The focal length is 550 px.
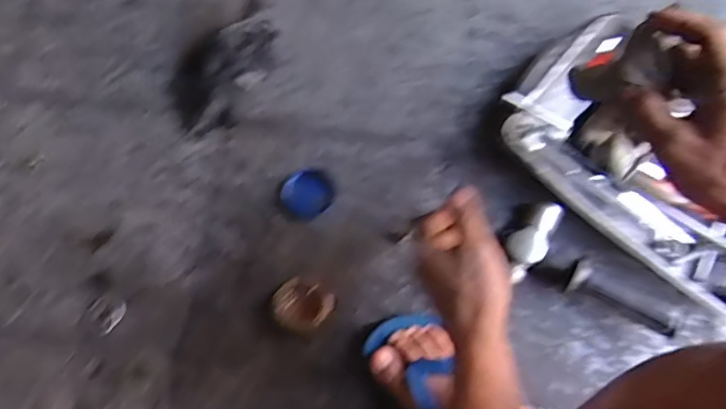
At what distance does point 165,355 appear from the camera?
0.61 meters

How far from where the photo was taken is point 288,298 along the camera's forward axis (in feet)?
2.00

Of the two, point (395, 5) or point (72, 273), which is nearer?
point (72, 273)

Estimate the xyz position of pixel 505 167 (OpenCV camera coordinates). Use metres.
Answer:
(0.171, -0.045, 0.689)

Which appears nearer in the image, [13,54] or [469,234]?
[469,234]

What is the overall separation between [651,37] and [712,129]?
0.269 feet

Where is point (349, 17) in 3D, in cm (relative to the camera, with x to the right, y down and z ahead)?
(-1.9, -24.9, 73.1)

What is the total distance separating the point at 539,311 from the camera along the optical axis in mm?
659

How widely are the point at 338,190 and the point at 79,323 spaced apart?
33.9cm

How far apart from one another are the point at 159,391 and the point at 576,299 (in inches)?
19.11

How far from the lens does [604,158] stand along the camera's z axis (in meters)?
0.58

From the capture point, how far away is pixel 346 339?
2.055 feet

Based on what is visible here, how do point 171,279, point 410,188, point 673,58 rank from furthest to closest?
point 410,188 → point 171,279 → point 673,58

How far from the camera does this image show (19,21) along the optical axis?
2.335 feet

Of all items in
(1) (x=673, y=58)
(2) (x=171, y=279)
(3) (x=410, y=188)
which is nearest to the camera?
(1) (x=673, y=58)

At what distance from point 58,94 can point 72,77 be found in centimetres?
2.9

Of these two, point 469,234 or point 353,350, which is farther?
point 353,350

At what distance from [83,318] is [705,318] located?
2.323 feet

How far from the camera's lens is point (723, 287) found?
682 mm

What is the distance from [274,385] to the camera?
0.61 metres

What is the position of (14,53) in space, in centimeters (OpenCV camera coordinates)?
(-46.9, -20.4, 69.7)

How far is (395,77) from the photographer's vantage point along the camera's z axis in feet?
2.38

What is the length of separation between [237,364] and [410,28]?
48.2 cm
